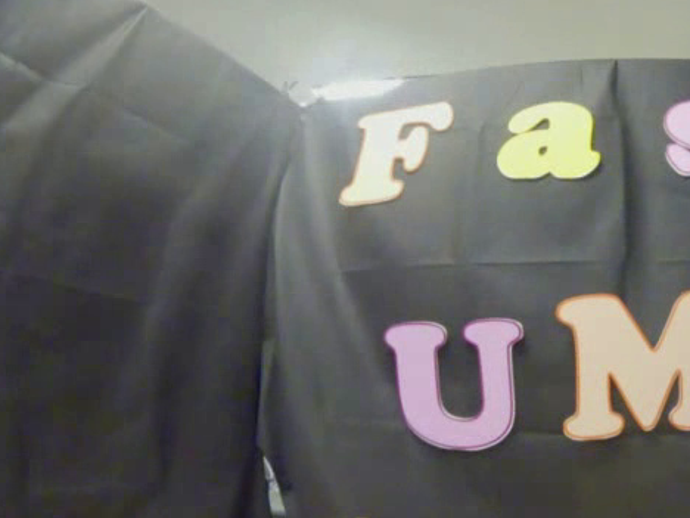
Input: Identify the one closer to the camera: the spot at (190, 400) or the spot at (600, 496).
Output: The spot at (600, 496)
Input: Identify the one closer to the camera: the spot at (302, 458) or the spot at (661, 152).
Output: The spot at (661, 152)
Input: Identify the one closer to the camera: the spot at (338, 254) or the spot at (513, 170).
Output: The spot at (513, 170)
